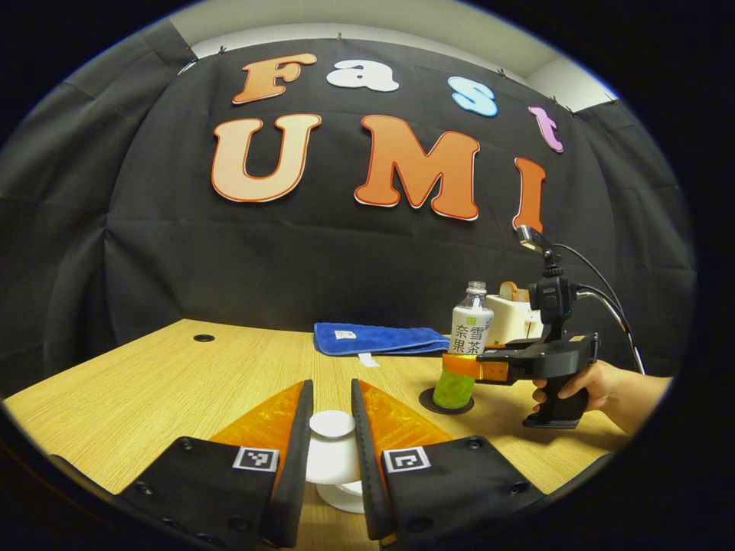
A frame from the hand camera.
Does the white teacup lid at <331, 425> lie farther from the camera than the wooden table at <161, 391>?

no

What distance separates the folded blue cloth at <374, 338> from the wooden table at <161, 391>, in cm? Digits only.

49.5

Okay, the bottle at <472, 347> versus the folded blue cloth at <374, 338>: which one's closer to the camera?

bottle

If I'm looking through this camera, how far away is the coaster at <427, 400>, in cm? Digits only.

35.2

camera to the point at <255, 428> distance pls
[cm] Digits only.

7.9

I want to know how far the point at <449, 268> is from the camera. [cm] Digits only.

67.0

